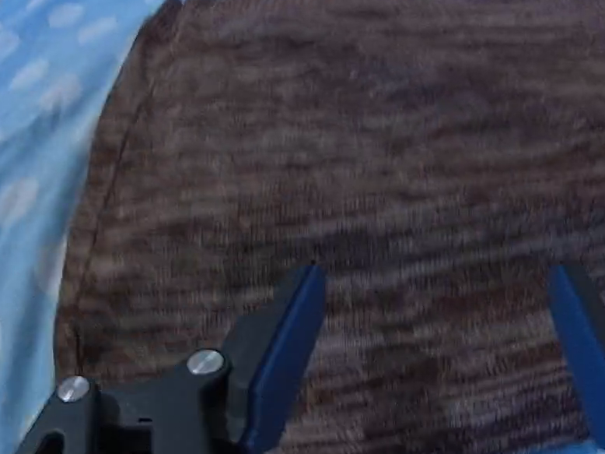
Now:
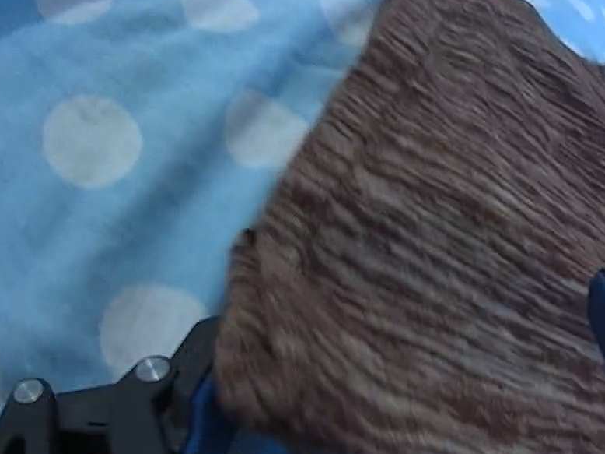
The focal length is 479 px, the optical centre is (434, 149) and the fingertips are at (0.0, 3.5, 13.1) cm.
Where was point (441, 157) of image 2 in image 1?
[151, 203]
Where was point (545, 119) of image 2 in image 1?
[273, 82]
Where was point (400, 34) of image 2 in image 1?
[109, 123]
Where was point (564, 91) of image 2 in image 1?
[285, 41]
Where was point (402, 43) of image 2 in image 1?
[111, 130]
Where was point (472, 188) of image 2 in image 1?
[177, 210]
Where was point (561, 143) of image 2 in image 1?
[297, 92]
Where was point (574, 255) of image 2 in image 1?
[317, 198]
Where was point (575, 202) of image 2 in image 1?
[321, 139]
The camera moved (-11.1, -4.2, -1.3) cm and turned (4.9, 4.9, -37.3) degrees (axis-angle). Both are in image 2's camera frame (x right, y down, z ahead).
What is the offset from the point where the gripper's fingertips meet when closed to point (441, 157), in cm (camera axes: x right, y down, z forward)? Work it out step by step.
In image 1: (151, 203)
Lens distortion: too large to triangulate
Depth by eye ≈ 15.8 cm
Right of the camera = (x − centre x) × depth / focal length = (441 − 434) × 15.8 / 479 = 0.2 cm
Down from the camera = (y − centre y) × depth / focal length = (157 − 149) × 15.8 / 479 = 0.3 cm
Offset = (right, down, depth) − fingertips = (0.2, 0.3, 15.8) − (0.0, 3.5, 13.1) = (0.2, -3.2, 2.7) cm
Would closing now pinch that exact spot? no
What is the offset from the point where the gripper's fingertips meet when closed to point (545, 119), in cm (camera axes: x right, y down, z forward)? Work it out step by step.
In image 1: (273, 82)
Lens distortion: small
With the camera's turn undone = (273, 82) rotated by (-4.9, -4.9, 37.3) degrees = (294, 22)
Disparity in x = 294 − 545 = -251 px
Pixels from centre = 294 − 434 = -140 px
Depth = (focal length × move right − pixels from centre × move ahead) / disparity = (479 × (-11.1) − (-140) × (-1.3)) / (-251) = (-5316.9 − 182) / (-251) = -5498.9 / (-251) = 21.9 cm
Right of the camera = (x − centre x) × depth / focal length = (545 − 434) × 21.9 / 479 = 5.1 cm
Down from the camera = (y − centre y) × depth / focal length = (119 − 149) × 21.9 / 479 = -1.4 cm
Offset = (right, down, depth) − fingertips = (5.1, -1.4, 21.9) − (0.0, 3.5, 13.1) = (5.1, -4.9, 8.8) cm
Would closing now pinch that exact spot? no
